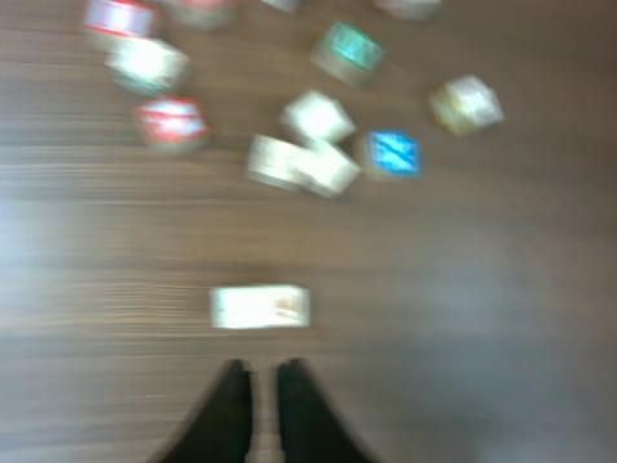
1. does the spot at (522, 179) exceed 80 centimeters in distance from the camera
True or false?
false
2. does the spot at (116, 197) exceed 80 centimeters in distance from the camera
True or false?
false
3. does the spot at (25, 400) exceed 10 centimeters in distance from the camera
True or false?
true
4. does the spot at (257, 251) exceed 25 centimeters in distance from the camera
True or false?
true
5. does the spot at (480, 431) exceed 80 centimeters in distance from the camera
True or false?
false
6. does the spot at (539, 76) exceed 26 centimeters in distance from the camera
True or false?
true
